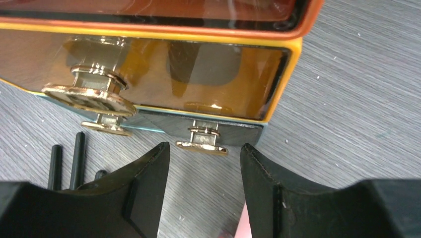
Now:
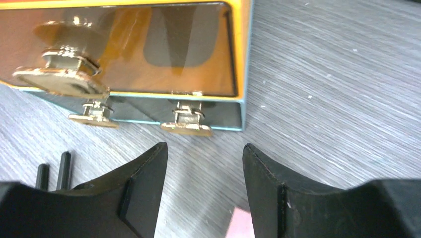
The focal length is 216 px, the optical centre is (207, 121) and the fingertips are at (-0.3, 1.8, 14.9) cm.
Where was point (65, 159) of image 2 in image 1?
[79, 140]
